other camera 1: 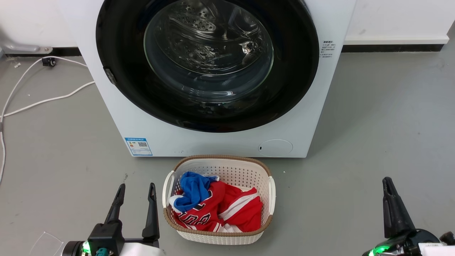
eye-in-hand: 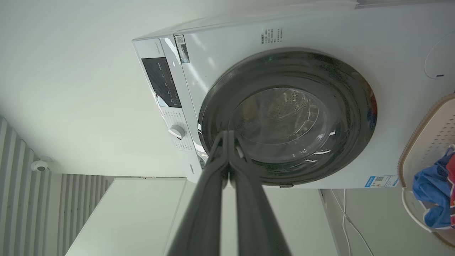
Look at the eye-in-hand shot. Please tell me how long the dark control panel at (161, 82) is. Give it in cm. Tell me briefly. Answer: About 14.8 cm, I think.
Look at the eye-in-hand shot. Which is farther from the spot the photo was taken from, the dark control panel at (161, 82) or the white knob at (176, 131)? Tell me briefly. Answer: The white knob is the more distant one.
